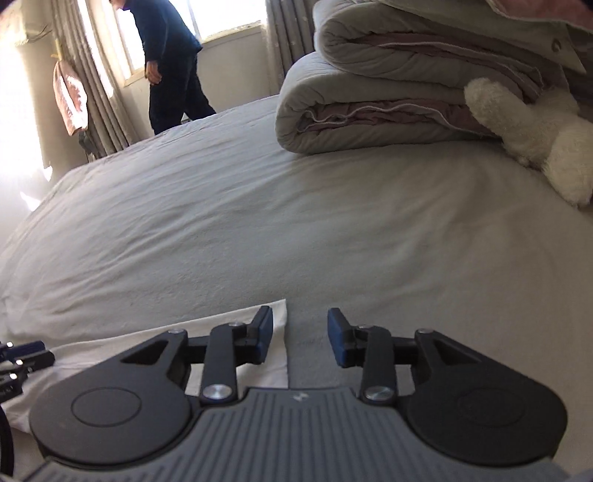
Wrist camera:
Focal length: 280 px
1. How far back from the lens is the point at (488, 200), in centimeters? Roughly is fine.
That's 23 centimeters.
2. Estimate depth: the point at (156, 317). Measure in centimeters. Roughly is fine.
23 centimeters, roughly.
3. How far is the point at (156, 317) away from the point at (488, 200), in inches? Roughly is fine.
Straight line: 14 inches.
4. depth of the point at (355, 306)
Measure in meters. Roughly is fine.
It's about 0.19 meters away.
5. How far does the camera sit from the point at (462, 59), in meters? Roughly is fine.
Roughly 0.28 meters.
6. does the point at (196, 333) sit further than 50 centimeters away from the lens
no
